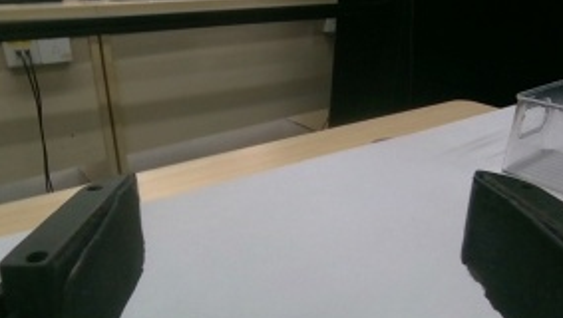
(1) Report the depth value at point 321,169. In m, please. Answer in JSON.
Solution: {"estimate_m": 0.40}
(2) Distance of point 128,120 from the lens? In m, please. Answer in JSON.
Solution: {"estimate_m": 1.44}
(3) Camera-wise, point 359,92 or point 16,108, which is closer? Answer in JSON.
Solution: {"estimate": "point 16,108"}
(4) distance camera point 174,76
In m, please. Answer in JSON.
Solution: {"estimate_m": 1.48}
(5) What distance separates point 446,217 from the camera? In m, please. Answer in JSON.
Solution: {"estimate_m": 0.33}
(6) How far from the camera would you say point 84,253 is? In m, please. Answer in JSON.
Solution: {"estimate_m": 0.07}
